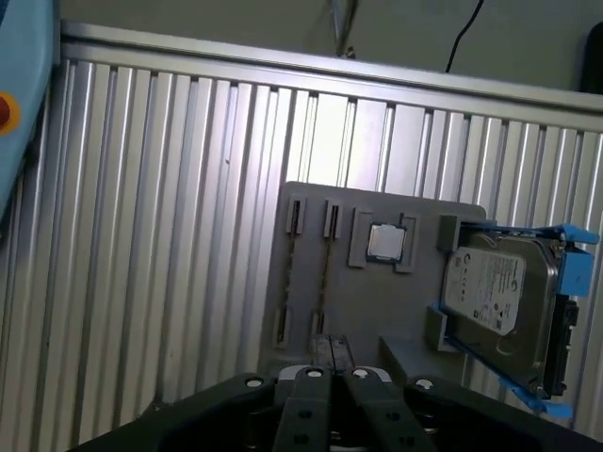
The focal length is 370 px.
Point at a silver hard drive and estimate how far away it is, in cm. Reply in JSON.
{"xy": [495, 293], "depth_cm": 28.3}
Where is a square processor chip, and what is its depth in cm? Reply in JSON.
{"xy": [385, 241], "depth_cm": 35.9}
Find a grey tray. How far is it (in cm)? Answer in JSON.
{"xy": [377, 312], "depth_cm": 37.4}
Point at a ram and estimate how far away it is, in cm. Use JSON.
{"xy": [326, 267], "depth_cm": 36.7}
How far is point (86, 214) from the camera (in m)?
0.37
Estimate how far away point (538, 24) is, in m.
1.04
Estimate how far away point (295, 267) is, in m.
0.37
